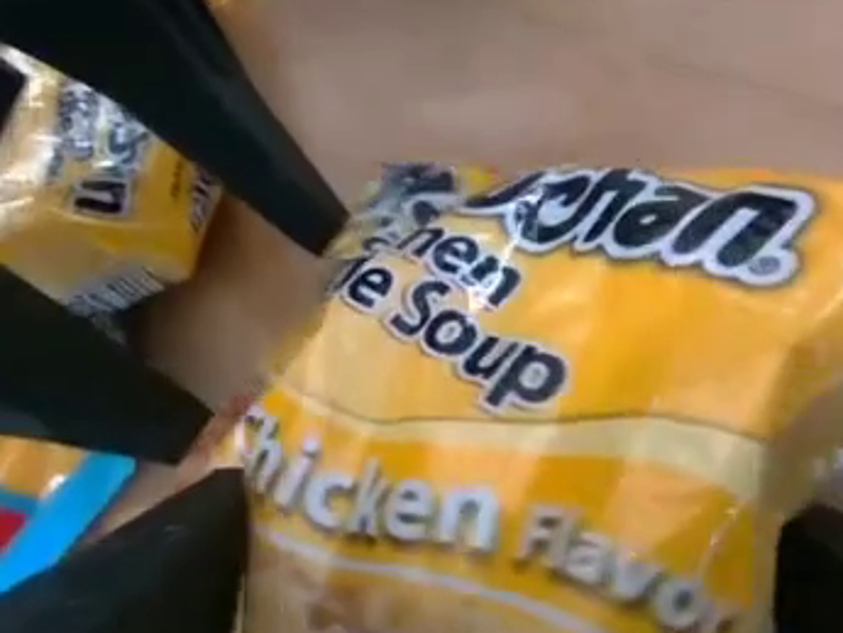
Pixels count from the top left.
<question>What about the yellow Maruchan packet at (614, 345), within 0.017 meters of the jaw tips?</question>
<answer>nope</answer>
